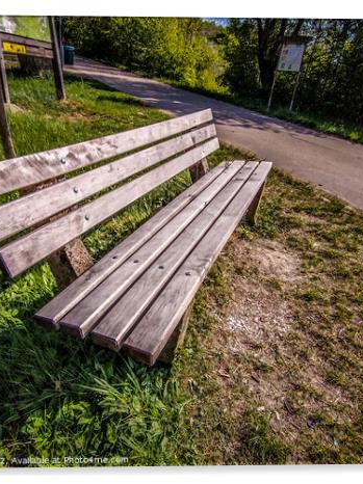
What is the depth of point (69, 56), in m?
4.230
